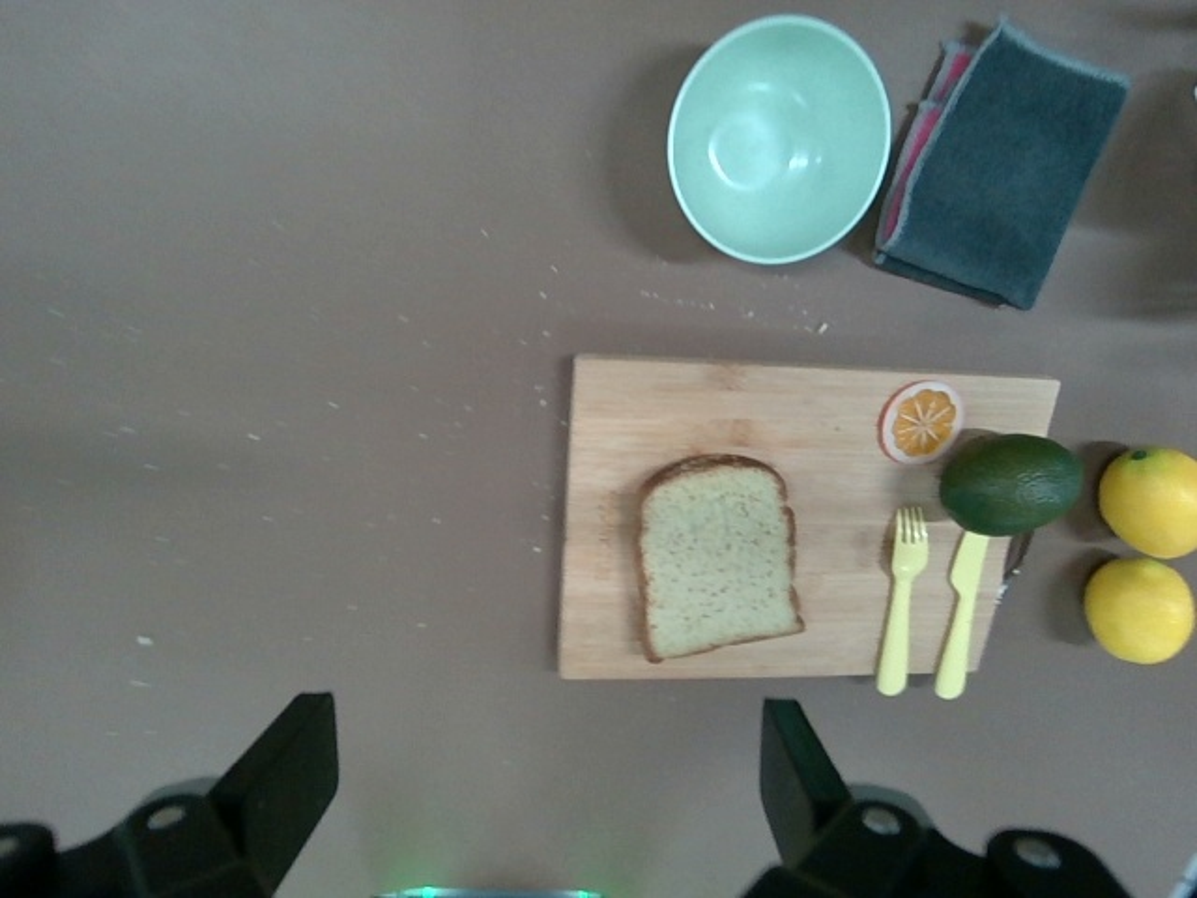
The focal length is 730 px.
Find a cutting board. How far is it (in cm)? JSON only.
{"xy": [642, 412], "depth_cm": 46.2}
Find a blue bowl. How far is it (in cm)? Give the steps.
Pixel: (778, 122)
Endpoints: (668, 139), (889, 139)
Size in the image = 889 - 668 = 221 px
Physical size ≈ 11.7 cm
Depth = focal length * physical size / size in the image = 730 * 11.7 / 221 = 38.6 cm
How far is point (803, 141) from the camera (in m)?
0.411
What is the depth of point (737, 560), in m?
0.487
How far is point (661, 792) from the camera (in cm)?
59.1
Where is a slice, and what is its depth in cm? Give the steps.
Pixel: (717, 519)
Endpoints: (638, 562), (793, 547)
Size in the image = sqrt((793 - 638)^2 + (562 - 547)^2) = 156 px
Physical size ≈ 10.5 cm
Depth = focal length * physical size / size in the image = 730 * 10.5 / 156 = 49.1 cm
